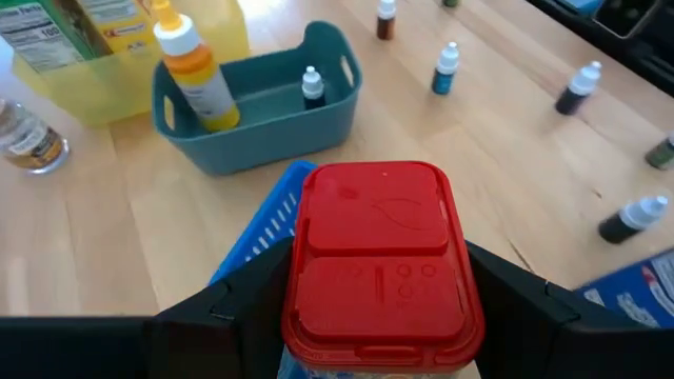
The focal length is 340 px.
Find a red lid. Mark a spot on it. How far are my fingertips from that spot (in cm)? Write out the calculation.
Where the fingertips would meet: at (371, 252), depth ≈ 11.0 cm
Red lid: at (382, 312), depth ≈ 7.7 cm
Ahead = object depth - fingertip depth = 7.7 - 11.0 = -3.3 cm
Right of the fingertips ≈ -0.1 cm
Down from the fingertips ≈ 0.8 cm
Straight-line distance = √(ahead² + right² + down²) = √((-3.3)² + (-0.1)² + 0.8²) = 3.4 cm
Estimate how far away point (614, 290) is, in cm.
18.7
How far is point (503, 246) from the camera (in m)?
0.245
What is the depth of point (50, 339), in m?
0.035
